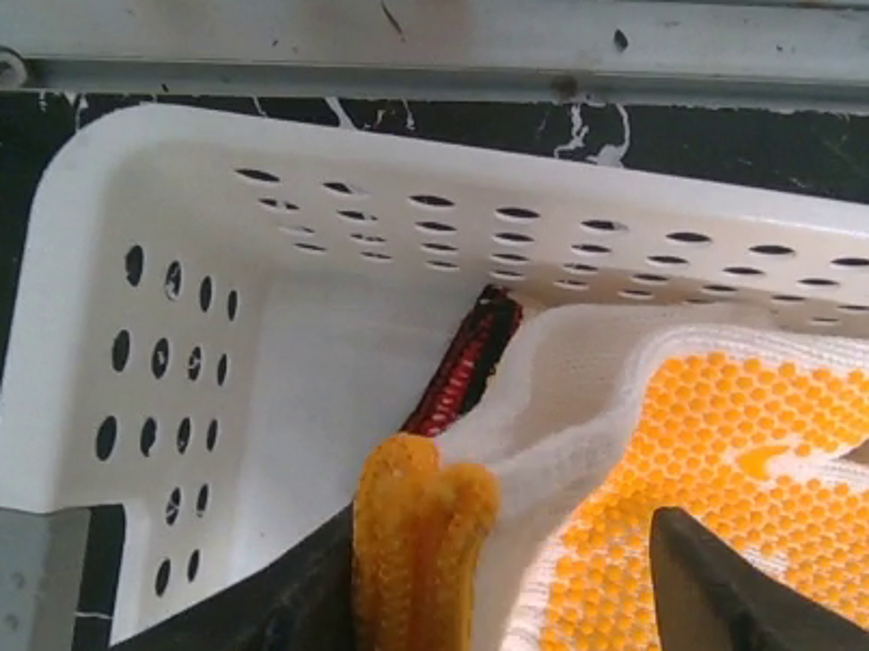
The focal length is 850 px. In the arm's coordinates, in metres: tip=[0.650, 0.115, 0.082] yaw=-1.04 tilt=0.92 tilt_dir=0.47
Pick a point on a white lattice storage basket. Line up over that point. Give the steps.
White lattice storage basket: at (246, 287)
Where the gripper would land: (516, 525)
Offset right in the image ≈ -0.060 m
Offset up in the image ≈ 0.052 m
Image right, in the arm's axes = (cos(yaw), sin(yaw)) = (cos(-1.04), sin(-1.04)) = (0.506, -0.862)
Image up, in the arm's axes = (-sin(yaw), cos(yaw)) = (0.862, 0.506)
Move = offset right * image right + offset up * image up = -0.060 * (0.506, -0.862) + 0.052 * (0.862, 0.506) = (0.014, 0.078) m
New position = tip + move = (0.650, 0.115) + (0.014, 0.078) = (0.664, 0.193) m
Length of the move = sqrt(0.014^2 + 0.078^2) = 0.079 m
Lined up before moving (within 0.02 m)? 0.079 >= 0.02, so no
